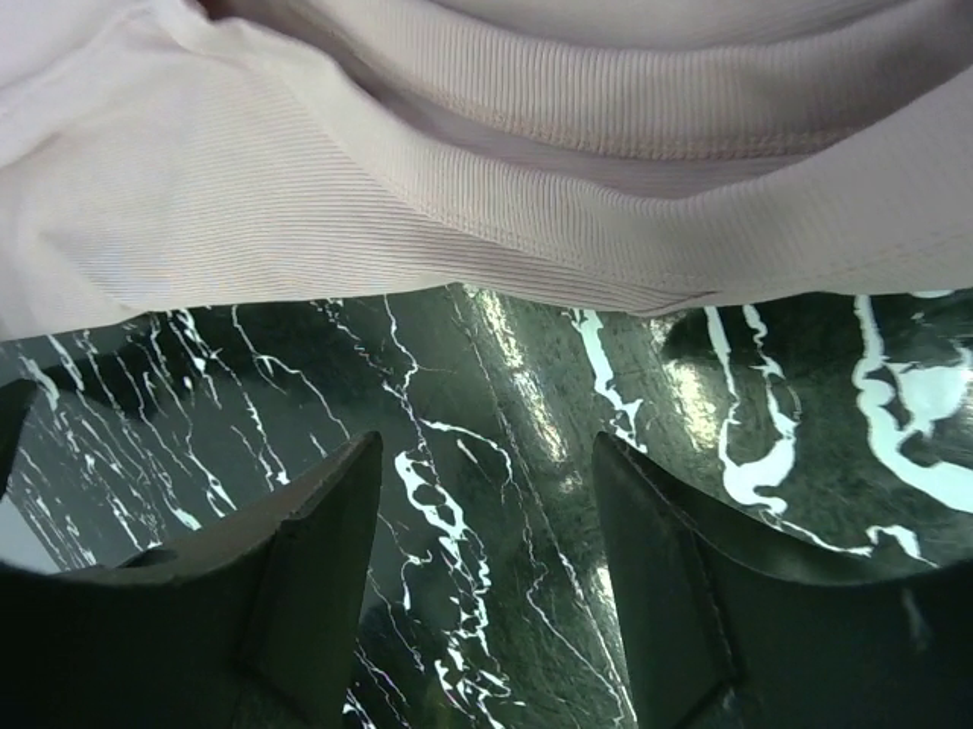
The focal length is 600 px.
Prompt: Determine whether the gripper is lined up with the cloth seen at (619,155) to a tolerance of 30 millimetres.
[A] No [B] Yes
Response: [A]

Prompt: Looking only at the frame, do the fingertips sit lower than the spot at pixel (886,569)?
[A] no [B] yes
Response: [A]

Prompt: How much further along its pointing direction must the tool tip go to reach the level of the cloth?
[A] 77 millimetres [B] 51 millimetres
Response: [B]

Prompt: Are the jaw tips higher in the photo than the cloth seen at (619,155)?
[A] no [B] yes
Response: [A]

